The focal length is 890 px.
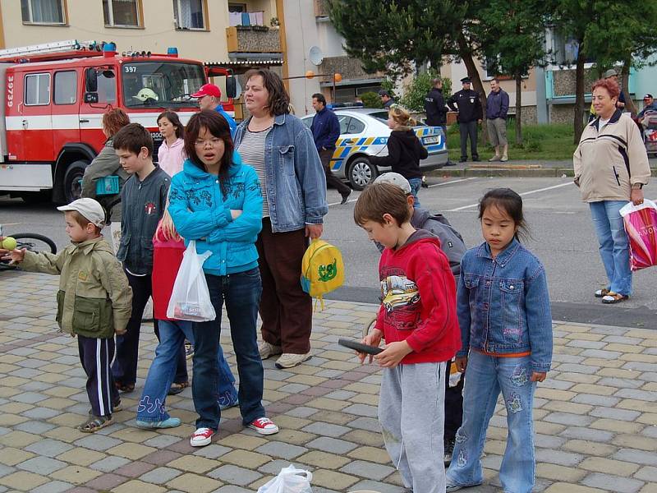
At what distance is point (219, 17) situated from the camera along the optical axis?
1321 inches

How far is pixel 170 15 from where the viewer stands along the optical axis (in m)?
31.5

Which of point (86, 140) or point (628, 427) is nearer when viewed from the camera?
point (628, 427)

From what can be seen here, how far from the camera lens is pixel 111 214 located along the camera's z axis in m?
6.86

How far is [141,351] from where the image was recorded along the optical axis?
6.80 metres

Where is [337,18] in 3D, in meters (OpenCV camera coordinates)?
(0.25, -5.92, 23.25)

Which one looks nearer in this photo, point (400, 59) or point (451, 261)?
point (451, 261)

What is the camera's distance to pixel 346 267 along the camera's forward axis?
32.6ft

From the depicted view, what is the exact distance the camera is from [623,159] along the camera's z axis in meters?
7.33

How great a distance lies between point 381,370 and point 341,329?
124 cm

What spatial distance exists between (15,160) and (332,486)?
14.3 meters

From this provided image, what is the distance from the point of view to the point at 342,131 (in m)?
17.6

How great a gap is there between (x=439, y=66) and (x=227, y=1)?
13.4 meters

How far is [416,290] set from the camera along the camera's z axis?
3.70 meters

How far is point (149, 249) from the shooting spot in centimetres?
541

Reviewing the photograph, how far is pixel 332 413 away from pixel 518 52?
17565 mm

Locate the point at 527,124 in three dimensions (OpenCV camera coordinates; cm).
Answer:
(767, -469, 3444)

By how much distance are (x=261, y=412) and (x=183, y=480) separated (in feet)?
2.50

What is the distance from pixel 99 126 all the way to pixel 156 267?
10867 millimetres

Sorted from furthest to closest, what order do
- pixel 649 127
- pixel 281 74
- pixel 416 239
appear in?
pixel 281 74
pixel 649 127
pixel 416 239

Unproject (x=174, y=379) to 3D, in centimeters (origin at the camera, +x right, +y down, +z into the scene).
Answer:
(-100, 86, 579)

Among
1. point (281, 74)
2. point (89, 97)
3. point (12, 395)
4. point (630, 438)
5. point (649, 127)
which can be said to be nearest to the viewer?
point (630, 438)

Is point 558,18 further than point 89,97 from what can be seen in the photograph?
Yes
